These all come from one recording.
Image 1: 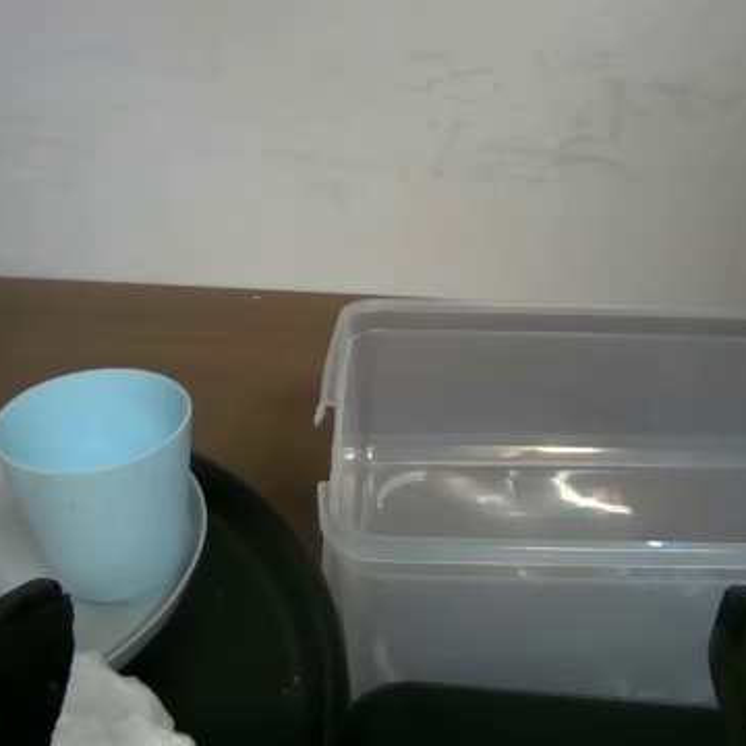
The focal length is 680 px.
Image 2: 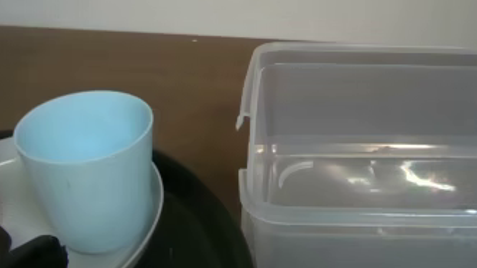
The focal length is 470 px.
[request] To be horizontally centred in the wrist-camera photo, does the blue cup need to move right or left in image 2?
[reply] Right.
